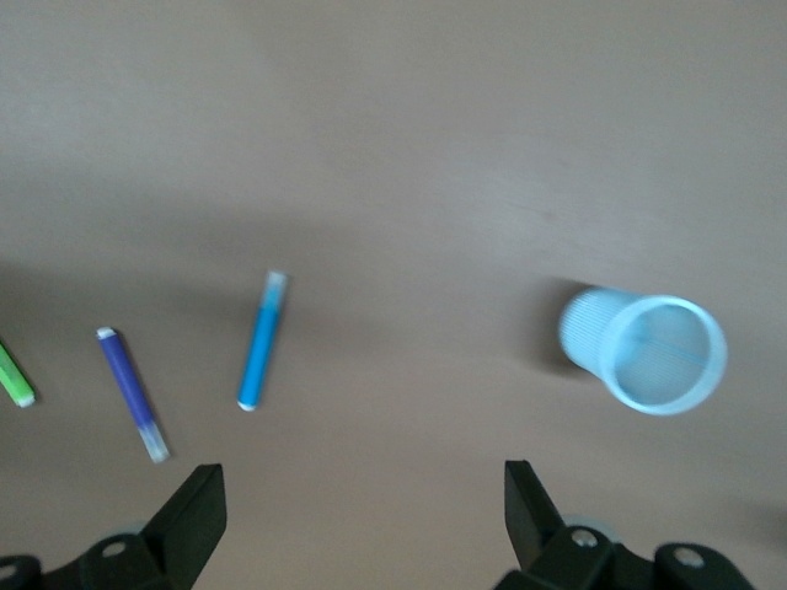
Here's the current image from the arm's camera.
[request] If a robot asked for the item further right, in the camera's view, chose wrongly, which did it take, the blue marker at [116, 355] or the blue cup at [654, 347]?
[reply] the blue marker
[request] Which side of the blue marker at [116, 355] is its far side from the gripper, left or right, as the camera sees it?
[reply] left
